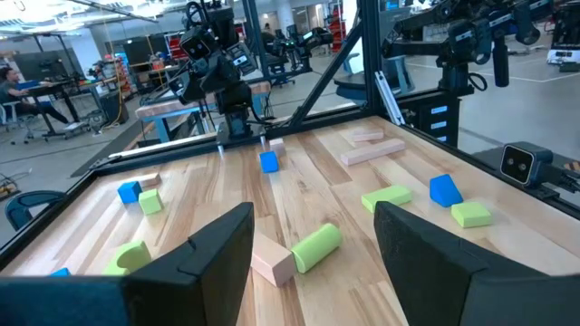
How far is the tan block at (271, 259) from me, looking through this camera? Roughly is fine.

31 centimeters, roughly.

Depth check: which is nearer the camera, the green cylinder at (315, 248) or the point at (157, 163)?

The green cylinder at (315, 248), I think.

The point at (492, 160) or the point at (104, 97), which one's closer?

The point at (492, 160) is closer to the camera.

I'm checking: the point at (124, 117) further than 300 centimeters from the camera?

yes

